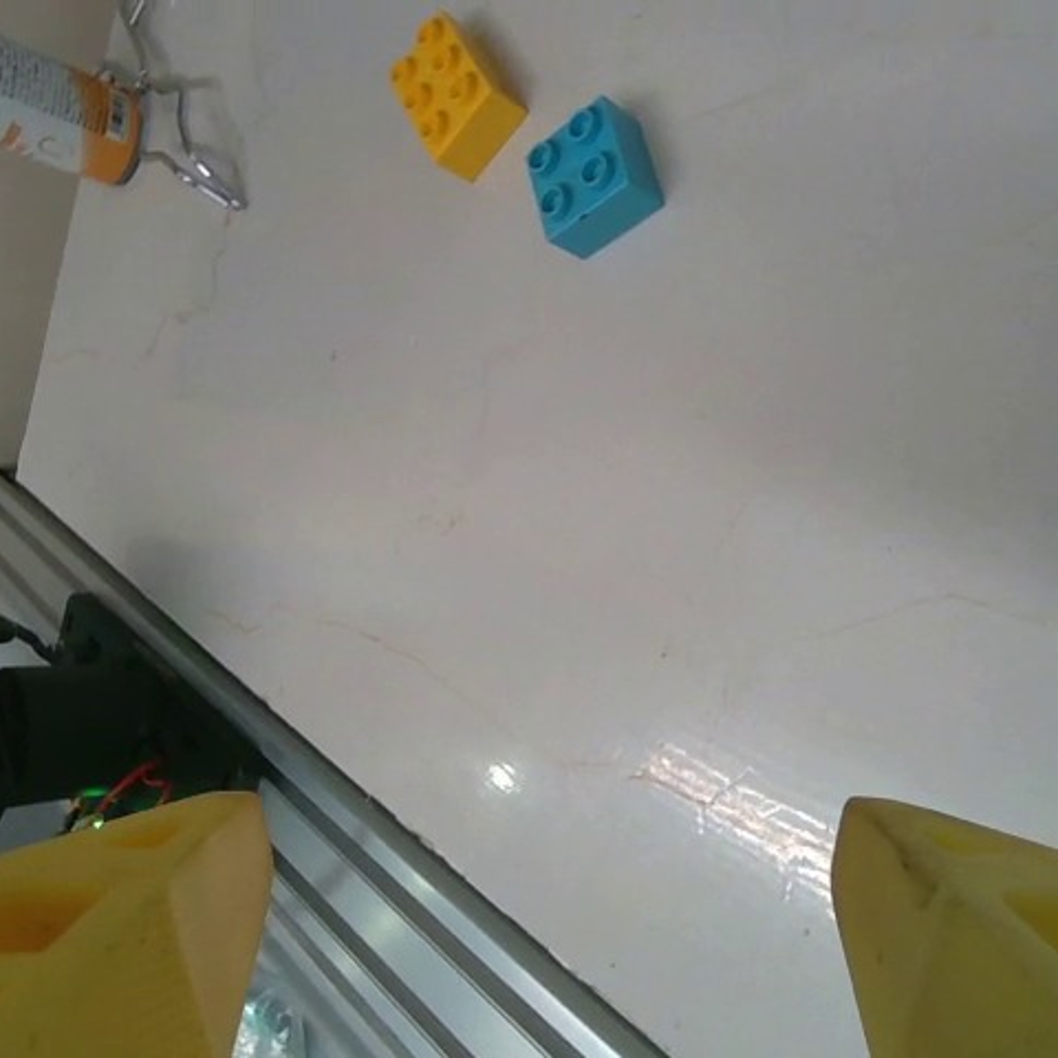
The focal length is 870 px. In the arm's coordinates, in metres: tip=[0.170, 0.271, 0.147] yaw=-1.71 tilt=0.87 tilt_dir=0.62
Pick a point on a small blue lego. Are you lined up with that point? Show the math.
Small blue lego: pixel (591, 175)
Spot straight below the gripper: (926, 733)
Error right in the picture: about -0.079 m
Error up in the picture: about 0.154 m
Picture right, in the arm's axes = (cos(yaw), sin(yaw)) = (cos(-1.71), sin(-1.71)) = (-0.139, -0.990)
Picture up, in the arm's axes = (-sin(yaw), cos(yaw)) = (0.990, -0.139)
Move = error right * picture right + error up * picture up = -0.079 * (-0.139, -0.990) + 0.154 * (0.990, -0.139) = (0.163, 0.057) m
Goal = tip + move = (0.170, 0.271) + (0.163, 0.057) = (0.333, 0.328) m
Distance to move = sqrt(0.163^2 + 0.057^2) = 0.173 m
Lined up (within 0.02 m)? 0.173 >= 0.02, so no
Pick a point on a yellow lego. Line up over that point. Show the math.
Yellow lego: pixel (448, 89)
Spot straight below the gripper: (926, 733)
Error right in the picture: about -0.139 m
Error up in the picture: about 0.205 m
Picture right, in the arm's axes = (cos(yaw), sin(yaw)) = (cos(-1.71), sin(-1.71)) = (-0.139, -0.990)
Picture up, in the arm's axes = (-sin(yaw), cos(yaw)) = (0.990, -0.139)
Move = error right * picture right + error up * picture up = -0.139 * (-0.139, -0.990) + 0.205 * (0.990, -0.139) = (0.222, 0.109) m
Goal = tip + move = (0.170, 0.271) + (0.222, 0.109) = (0.392, 0.380) m
Distance to move = sqrt(0.222^2 + 0.109^2) = 0.247 m
Lined up to begin with (within 0.02 m)? 0.247 >= 0.02, so no
